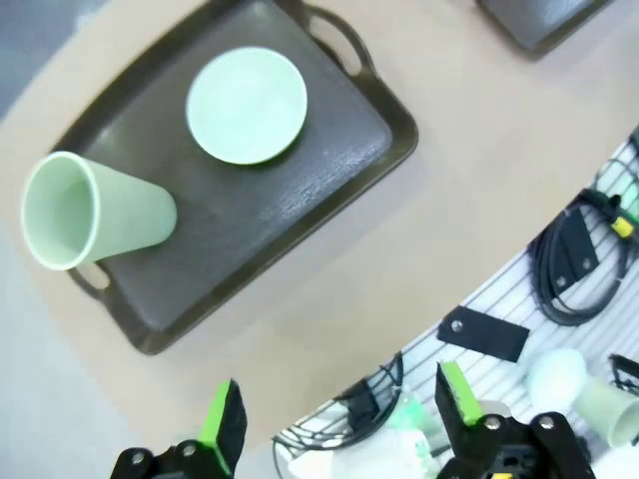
Prompt: Please report the distance between the lens and the tall pale green cup at 96,210.
Response: around 8.4 inches

Prompt: Work out how far the pale green bowl at 248,104 is from the camera's viewpoint.
Response: around 12.5 inches

Prompt: Depth estimate for the point at 577,108, please.
Response: around 13.7 inches

Prompt: What distance separates the point at 322,206 from the camera?
Response: around 14.3 inches

Prompt: dist the pale green bowl at 248,104 to the tall pale green cup at 96,210?
Response: around 6.8 inches

